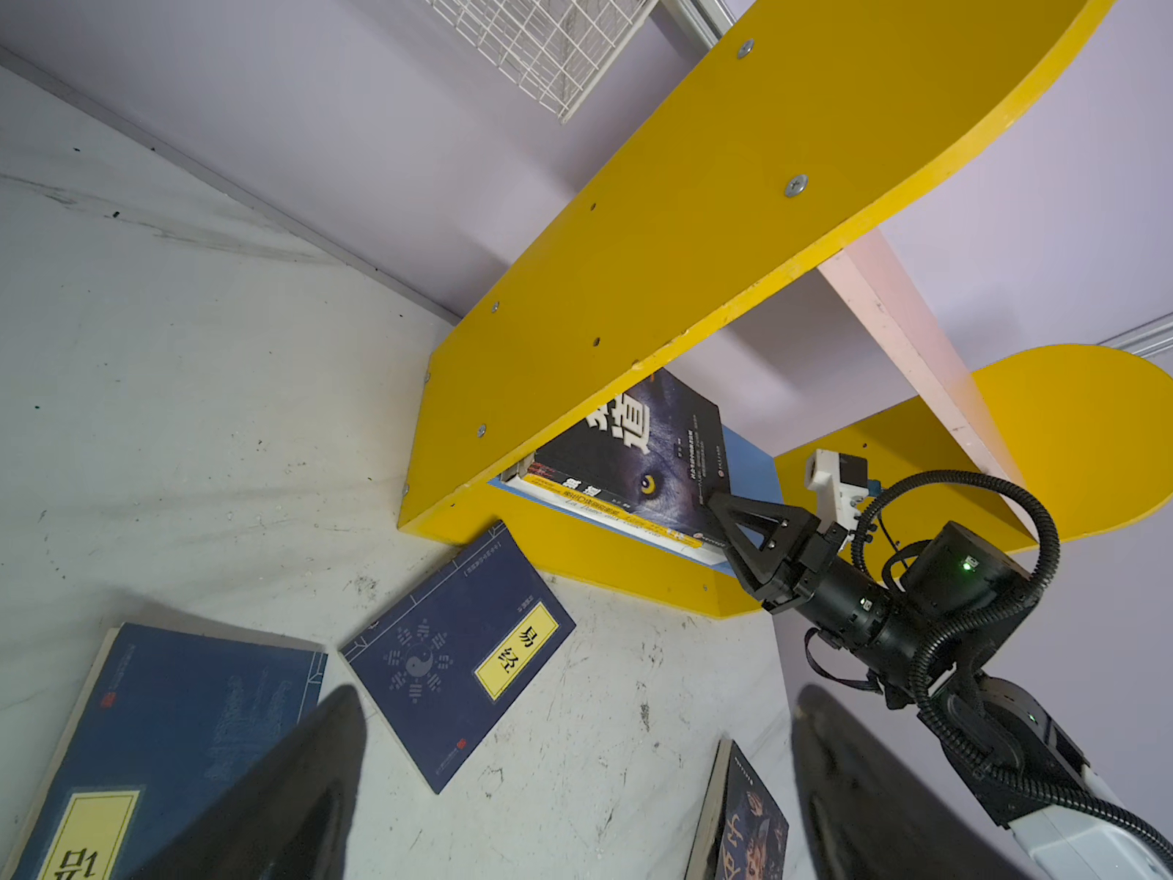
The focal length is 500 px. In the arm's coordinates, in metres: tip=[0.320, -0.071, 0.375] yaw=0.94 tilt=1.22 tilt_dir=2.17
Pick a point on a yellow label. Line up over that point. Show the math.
Yellow label: pixel (512, 655)
Spot straight below the gripper: (201, 793)
Error right in the image ≈ 0.213 m
Error up in the image ≈ 0.104 m
Image right, in the arm's axes = (cos(yaw), sin(yaw)) = (cos(0.94), sin(0.94)) = (0.590, 0.808)
Image up, in the arm's axes = (-sin(yaw), cos(yaw)) = (-0.808, 0.590)
Move = error right * image right + error up * image up = 0.213 * (0.590, 0.808) + 0.104 * (-0.808, 0.590) = (0.042, 0.233) m
New position = tip + move = (0.320, -0.071) + (0.042, 0.233) = (0.362, 0.162) m
Length of the move = sqrt(0.042^2 + 0.233^2) = 0.237 m
Already lined up (within 0.02 m)? 0.237 >= 0.02, so no
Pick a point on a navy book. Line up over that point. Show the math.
Navy book: pixel (443, 661)
Spot straight below the gripper: (201, 793)
Error right in the image ≈ 0.149 m
Error up in the image ≈ 0.091 m
Image right, in the arm's axes = (cos(yaw), sin(yaw)) = (cos(0.94), sin(0.94)) = (0.590, 0.808)
Image up, in the arm's axes = (-sin(yaw), cos(yaw)) = (-0.808, 0.590)
Move = error right * image right + error up * image up = 0.149 * (0.590, 0.808) + 0.091 * (-0.808, 0.590) = (0.014, 0.174) m
New position = tip + move = (0.320, -0.071) + (0.014, 0.174) = (0.334, 0.103) m
Length of the move = sqrt(0.014^2 + 0.174^2) = 0.175 m
Already lined up (within 0.02 m)? 0.175 >= 0.02, so no
